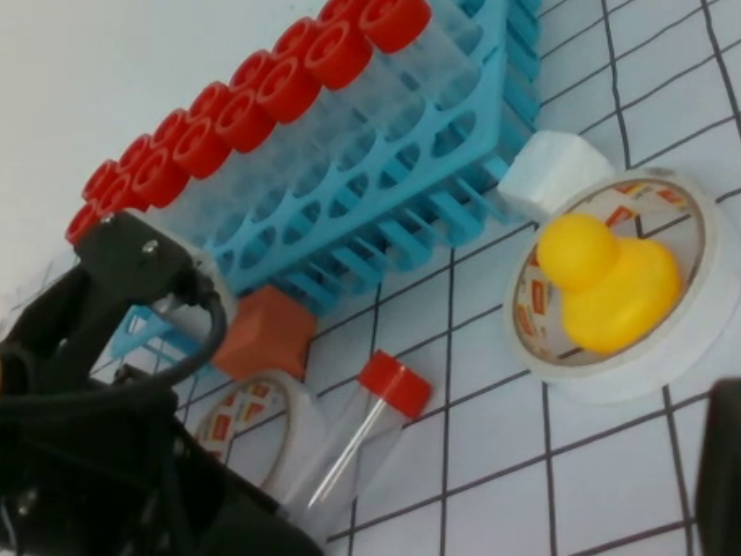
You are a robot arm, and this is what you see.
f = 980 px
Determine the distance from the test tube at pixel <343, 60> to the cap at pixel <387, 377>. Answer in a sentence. The cap at pixel <387, 377> lies at a distance from the test tube at pixel <343, 60> of about 4.8 in.
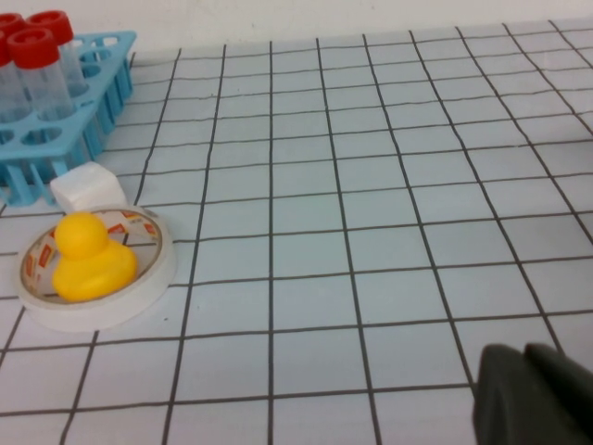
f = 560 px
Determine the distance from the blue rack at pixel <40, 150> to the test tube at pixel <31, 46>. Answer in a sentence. The test tube at pixel <31, 46> lies at a distance from the blue rack at pixel <40, 150> of about 2.3 in.
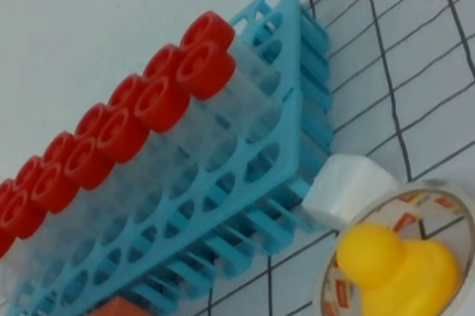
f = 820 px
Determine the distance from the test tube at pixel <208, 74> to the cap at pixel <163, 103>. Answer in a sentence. The cap at pixel <163, 103> lies at a distance from the test tube at pixel <208, 74> of about 1.0 in.
